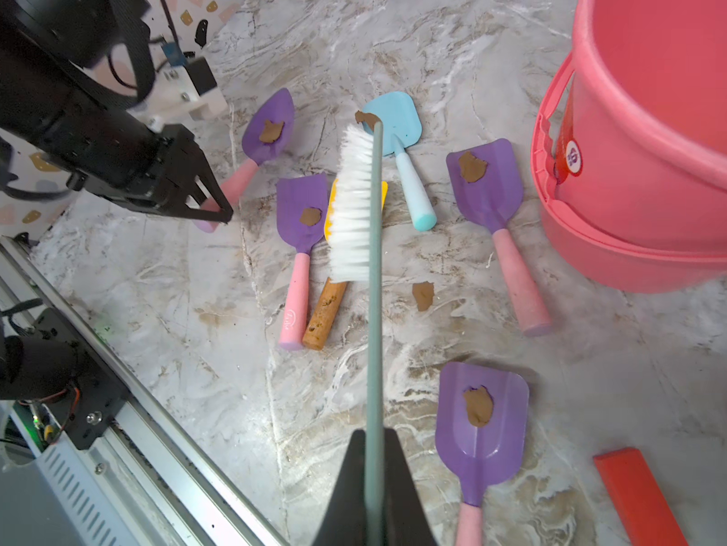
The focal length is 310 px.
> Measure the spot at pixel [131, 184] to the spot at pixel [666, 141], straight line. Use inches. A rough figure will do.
I'd say 14 inches.
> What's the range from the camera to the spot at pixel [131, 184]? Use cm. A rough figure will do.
About 26 centimetres.
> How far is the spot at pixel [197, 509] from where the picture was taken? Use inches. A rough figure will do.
Roughly 12 inches.
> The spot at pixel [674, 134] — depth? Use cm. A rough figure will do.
About 13 centimetres from the camera.
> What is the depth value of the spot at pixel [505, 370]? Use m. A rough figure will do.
The spot at pixel [505, 370] sits about 0.28 metres away.
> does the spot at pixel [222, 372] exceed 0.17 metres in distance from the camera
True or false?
true
